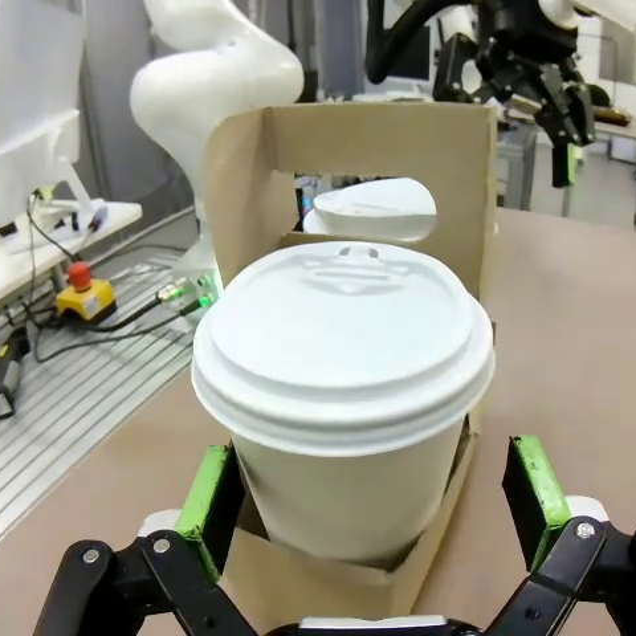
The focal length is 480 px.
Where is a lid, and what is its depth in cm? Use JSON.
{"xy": [339, 350], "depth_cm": 11.0}
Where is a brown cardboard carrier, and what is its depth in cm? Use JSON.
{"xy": [440, 145], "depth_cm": 15.1}
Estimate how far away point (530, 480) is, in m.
0.111
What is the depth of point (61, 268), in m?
0.812
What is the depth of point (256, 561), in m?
0.171
